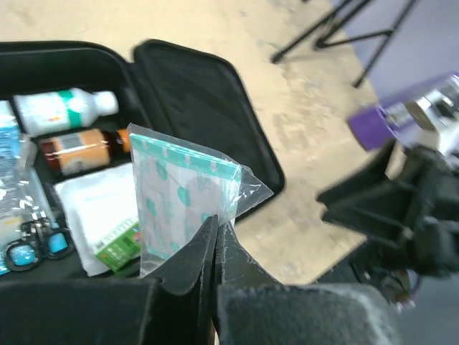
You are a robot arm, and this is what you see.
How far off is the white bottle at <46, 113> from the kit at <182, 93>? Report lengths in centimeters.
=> 15.1 centimeters
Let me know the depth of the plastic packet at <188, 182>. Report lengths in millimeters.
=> 142 millimeters
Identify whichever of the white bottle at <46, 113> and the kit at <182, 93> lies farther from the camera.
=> the kit
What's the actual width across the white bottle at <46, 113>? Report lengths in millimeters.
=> 41 millimeters
